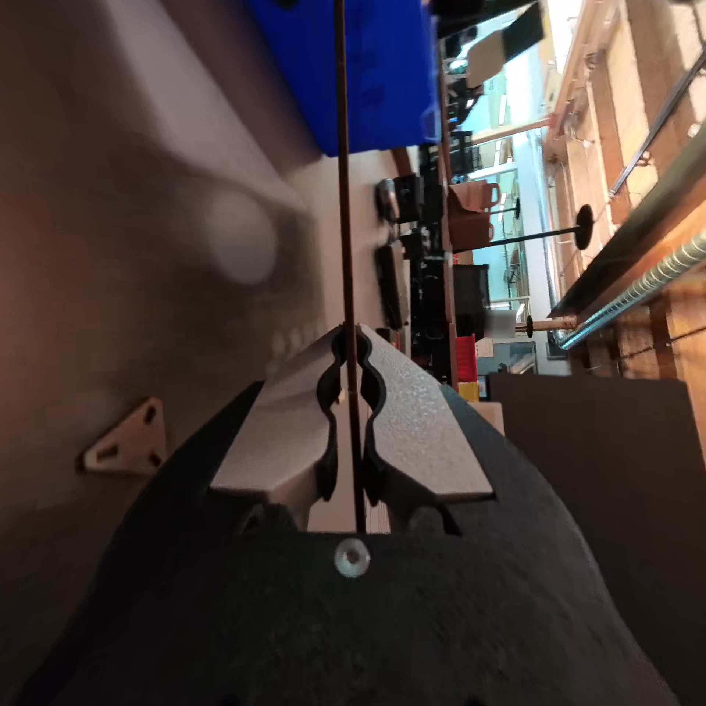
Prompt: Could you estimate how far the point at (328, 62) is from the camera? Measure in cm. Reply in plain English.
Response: From the viewpoint of this photo, the point at (328, 62) is 20.5 centimeters away.

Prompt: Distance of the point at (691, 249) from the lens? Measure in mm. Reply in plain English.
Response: Looking through the camera, the point at (691, 249) is about 2514 millimeters away.

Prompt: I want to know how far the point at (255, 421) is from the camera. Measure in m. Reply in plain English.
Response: The depth of the point at (255, 421) is 0.081 meters.

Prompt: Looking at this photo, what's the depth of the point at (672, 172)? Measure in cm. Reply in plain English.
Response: The camera sees the point at (672, 172) at a depth of 240.5 centimeters.

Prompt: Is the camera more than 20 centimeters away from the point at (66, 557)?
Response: no

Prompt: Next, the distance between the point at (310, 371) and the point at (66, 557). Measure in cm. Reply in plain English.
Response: The point at (310, 371) and the point at (66, 557) sit about 9.1 centimeters from each other.

